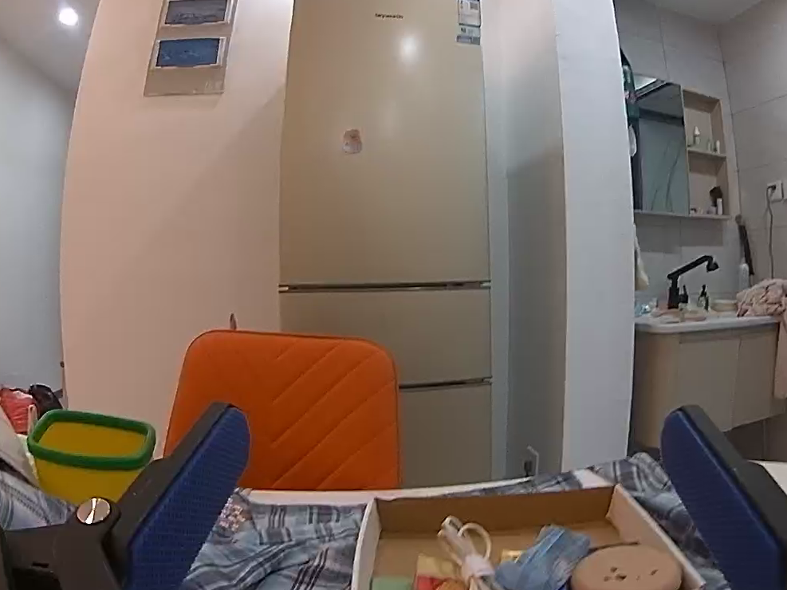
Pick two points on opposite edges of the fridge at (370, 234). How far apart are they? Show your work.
True size ≈ 50.8 cm
Opposite edges: (280, 236), (488, 232)
Apparent size = √((488 - 280)² + (236 - 232)²) = 208 px
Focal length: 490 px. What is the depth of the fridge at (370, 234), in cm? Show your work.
Depth = focal length · true size / apparent size = 490 · 50.8 / 208 = 119.7 cm
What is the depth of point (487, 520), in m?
0.415
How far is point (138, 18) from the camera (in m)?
1.446
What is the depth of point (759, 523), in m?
0.065
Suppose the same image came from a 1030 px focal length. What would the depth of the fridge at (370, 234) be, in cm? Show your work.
Depth = focal length · true size / apparent size = 1030 · 50.8 / 208 = 251.6 cm
